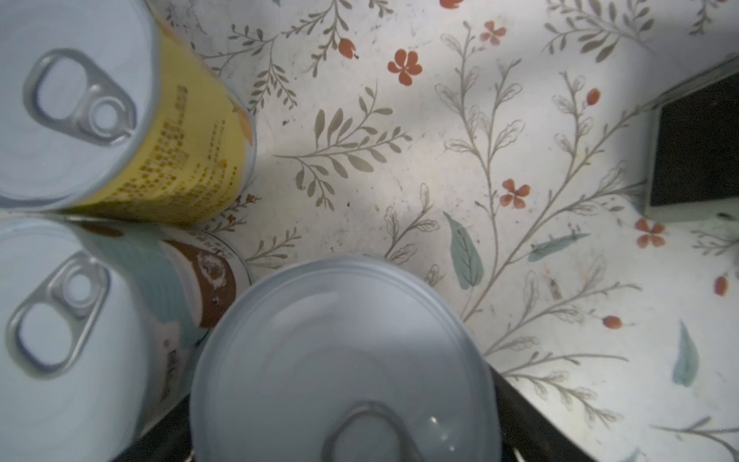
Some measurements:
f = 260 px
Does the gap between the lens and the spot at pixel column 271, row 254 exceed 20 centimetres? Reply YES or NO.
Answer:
NO.
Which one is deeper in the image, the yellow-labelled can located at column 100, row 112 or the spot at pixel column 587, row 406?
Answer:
The spot at pixel column 587, row 406.
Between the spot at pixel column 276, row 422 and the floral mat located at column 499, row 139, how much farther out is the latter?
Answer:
6.3 centimetres.
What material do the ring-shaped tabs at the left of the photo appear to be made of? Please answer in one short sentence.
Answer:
The ring-shaped tabs appear to be made of metal.
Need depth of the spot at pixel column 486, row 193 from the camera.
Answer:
12.4 centimetres.
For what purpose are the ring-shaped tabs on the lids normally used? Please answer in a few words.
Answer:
Pulling the lids open.
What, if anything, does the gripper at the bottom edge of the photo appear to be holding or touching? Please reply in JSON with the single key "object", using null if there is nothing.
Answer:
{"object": "can"}
